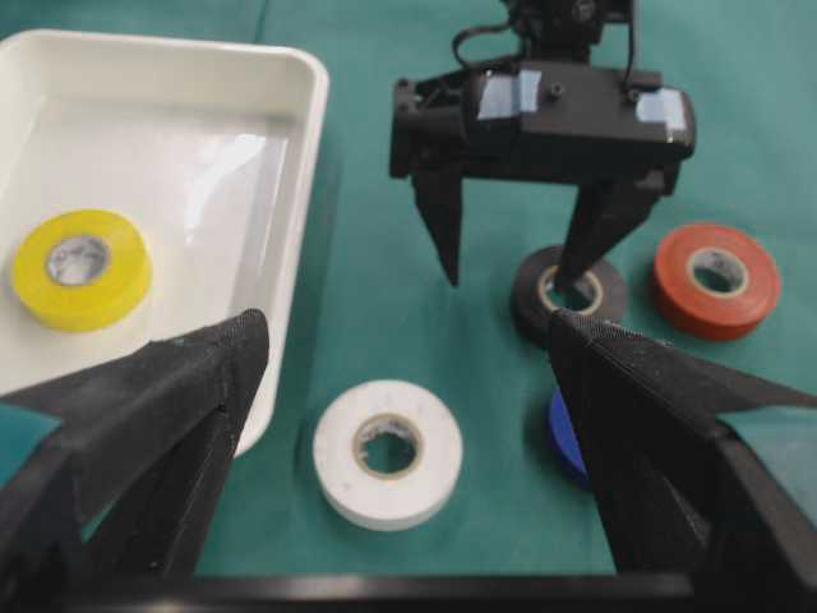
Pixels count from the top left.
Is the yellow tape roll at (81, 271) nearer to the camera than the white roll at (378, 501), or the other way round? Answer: The white roll.
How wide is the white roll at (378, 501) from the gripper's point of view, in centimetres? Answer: 7.5cm.
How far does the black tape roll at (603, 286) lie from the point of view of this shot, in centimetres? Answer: 47.3cm.
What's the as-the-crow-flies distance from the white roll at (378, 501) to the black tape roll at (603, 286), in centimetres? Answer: 18.3cm.
